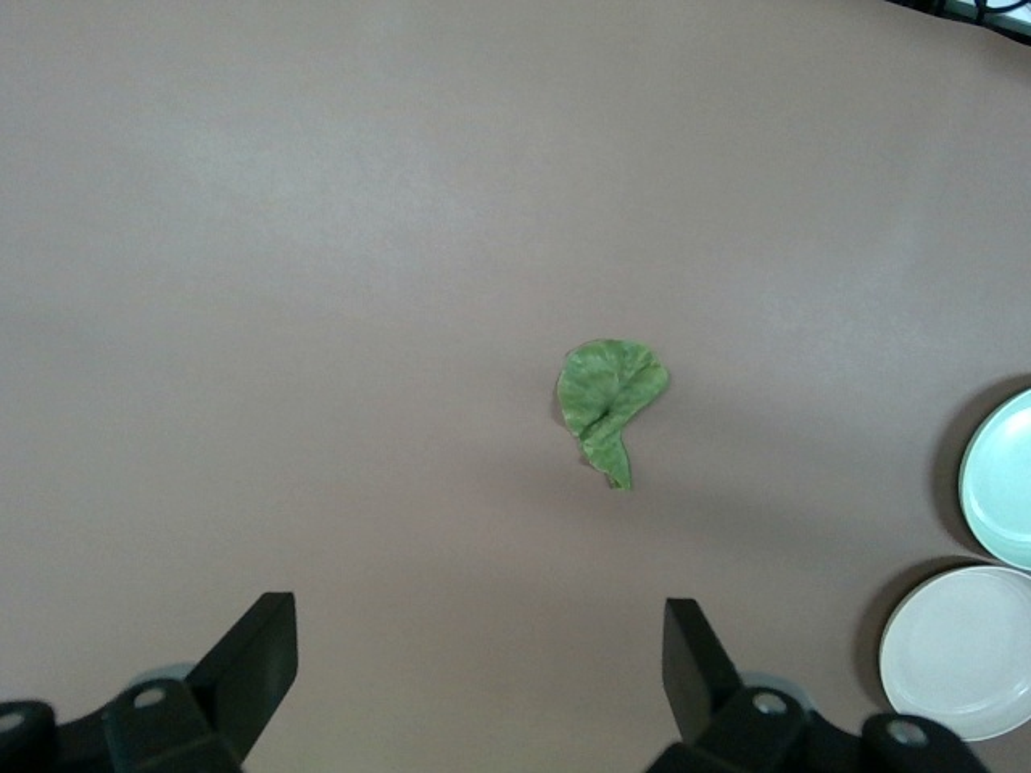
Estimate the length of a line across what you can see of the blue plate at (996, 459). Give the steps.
Physical span ≈ 14.8 cm
Edges: (995, 411), (995, 554)
Span in pixels = 554 − 411 = 143 px
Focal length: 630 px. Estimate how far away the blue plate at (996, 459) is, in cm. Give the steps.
Distance = focal length × physical span / span in pixels = 630 × 14.8 / 143 = 65.2 cm
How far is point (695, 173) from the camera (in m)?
0.583
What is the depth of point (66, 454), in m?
0.608
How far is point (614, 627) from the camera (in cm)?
65.3
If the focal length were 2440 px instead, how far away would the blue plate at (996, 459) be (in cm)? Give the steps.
Distance = focal length × physical span / span in pixels = 2440 × 14.8 / 143 = 252.5 cm
